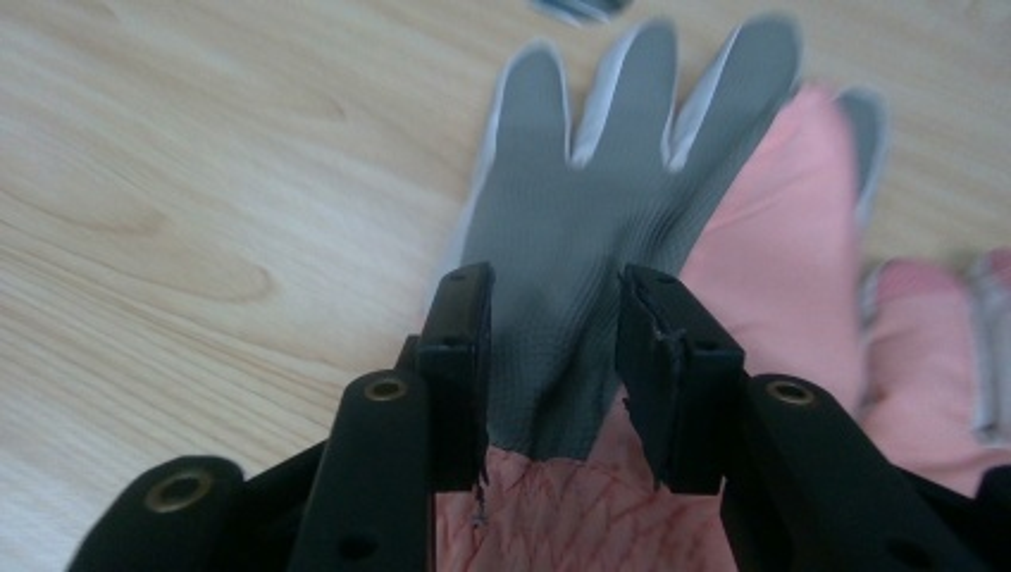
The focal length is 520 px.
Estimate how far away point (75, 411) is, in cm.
13.5
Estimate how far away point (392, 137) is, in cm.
17.3
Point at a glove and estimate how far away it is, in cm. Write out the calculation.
Position in the image: (585, 208)
Edges: (484, 144), (684, 257)
Apparent span = sqrt((684 - 484)^2 + (257 - 144)^2) = 230 px
True span ≈ 7.2 cm
Depth = focal length * true span / apparent span = 520 * 7.2 / 230 = 16.3 cm
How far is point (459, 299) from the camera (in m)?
0.09
